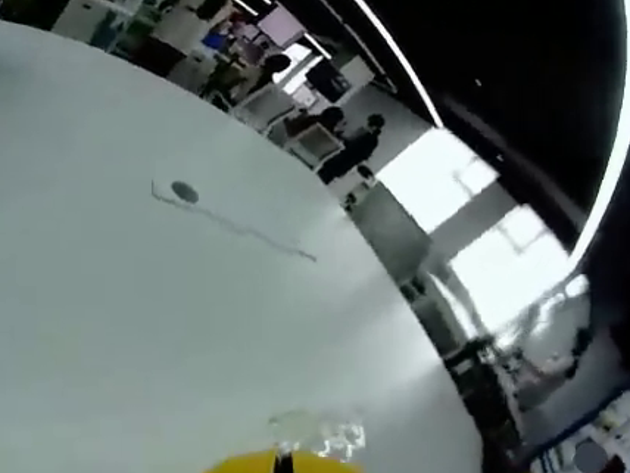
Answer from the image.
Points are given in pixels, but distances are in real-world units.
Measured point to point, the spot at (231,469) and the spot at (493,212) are 5.23 meters apart.
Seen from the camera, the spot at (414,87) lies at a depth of 4.97 meters.
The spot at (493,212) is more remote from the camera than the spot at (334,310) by 3.98 meters.
